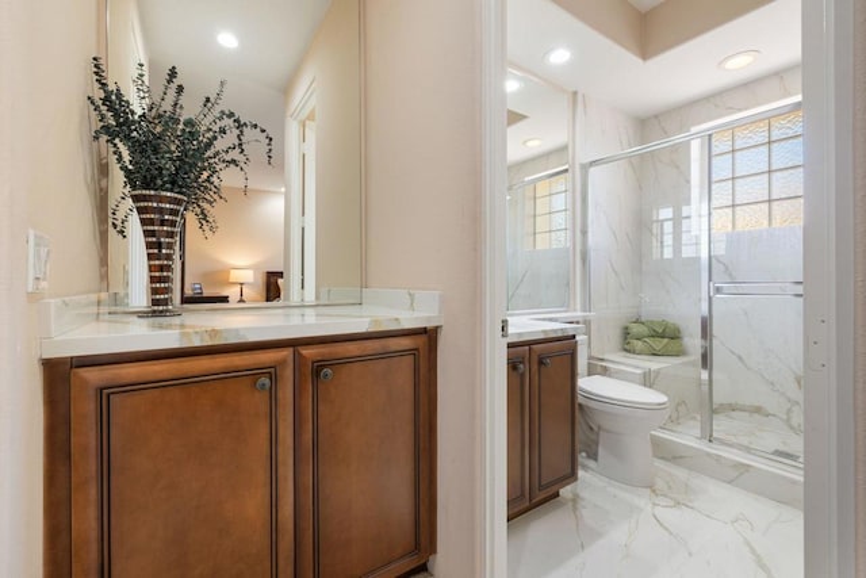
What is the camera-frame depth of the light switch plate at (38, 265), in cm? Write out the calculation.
Edge pixels: (37, 231), (37, 293)
Actual span across the line of sight ≈ 11.0 cm
Apparent span = 293 − 231 = 62 px
Focal length ≈ 390 px
Depth = focal length × actual span ÷ apparent span = 390 × 11.0 ÷ 62 = 69.2 cm
